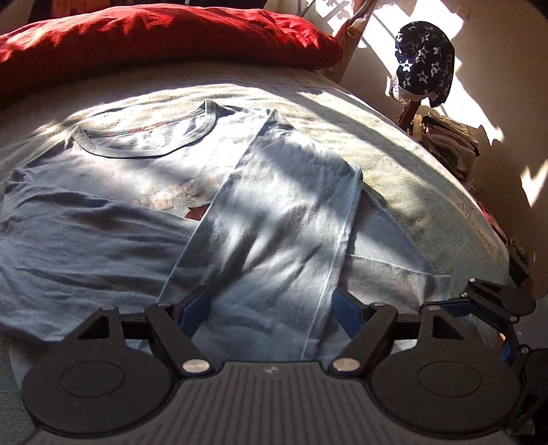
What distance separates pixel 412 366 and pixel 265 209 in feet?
0.584

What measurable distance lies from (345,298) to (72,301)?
0.164 m

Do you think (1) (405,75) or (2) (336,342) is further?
(1) (405,75)

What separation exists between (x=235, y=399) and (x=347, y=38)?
2.185m

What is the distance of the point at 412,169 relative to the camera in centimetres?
42.6

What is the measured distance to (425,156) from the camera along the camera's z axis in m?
0.515

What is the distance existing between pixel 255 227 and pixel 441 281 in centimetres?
20.5

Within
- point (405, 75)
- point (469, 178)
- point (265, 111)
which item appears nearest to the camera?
point (265, 111)

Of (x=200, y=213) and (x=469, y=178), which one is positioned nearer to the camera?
(x=200, y=213)

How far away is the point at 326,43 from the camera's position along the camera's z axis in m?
0.712

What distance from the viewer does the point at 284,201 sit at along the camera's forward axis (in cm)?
23.2

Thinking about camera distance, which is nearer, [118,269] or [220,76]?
[118,269]

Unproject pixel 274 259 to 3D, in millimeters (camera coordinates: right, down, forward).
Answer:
(3, 21, 188)

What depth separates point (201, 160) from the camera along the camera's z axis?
24.7 cm

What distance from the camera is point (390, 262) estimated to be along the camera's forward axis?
0.223 meters

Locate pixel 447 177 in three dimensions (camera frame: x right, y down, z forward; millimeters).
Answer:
(418, -127, 490)

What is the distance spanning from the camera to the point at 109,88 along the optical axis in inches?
13.08

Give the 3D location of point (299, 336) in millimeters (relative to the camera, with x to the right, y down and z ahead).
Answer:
(19, 68, 155)

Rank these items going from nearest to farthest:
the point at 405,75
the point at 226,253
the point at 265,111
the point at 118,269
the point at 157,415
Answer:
1. the point at 157,415
2. the point at 118,269
3. the point at 226,253
4. the point at 265,111
5. the point at 405,75

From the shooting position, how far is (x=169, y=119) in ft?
0.953

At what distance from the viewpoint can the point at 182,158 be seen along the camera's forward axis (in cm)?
24.4

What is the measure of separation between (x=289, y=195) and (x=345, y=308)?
5.51 inches

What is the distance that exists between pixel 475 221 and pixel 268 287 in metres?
0.475
